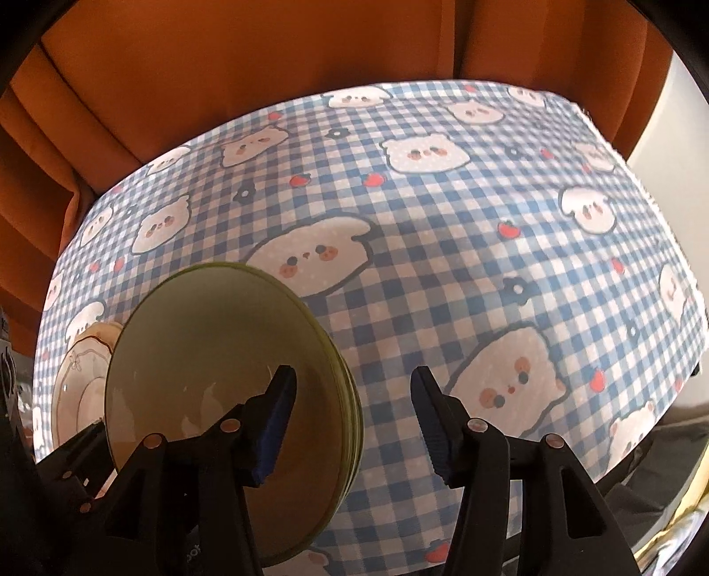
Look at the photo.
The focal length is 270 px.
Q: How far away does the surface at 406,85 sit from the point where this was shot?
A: 33.4 cm
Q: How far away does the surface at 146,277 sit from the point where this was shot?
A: 24.1 cm
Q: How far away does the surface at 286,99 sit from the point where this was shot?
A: 35.1 cm
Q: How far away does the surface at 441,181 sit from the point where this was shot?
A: 25.0 cm
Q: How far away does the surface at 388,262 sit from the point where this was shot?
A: 21.6 cm
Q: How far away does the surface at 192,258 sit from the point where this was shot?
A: 24.1 cm
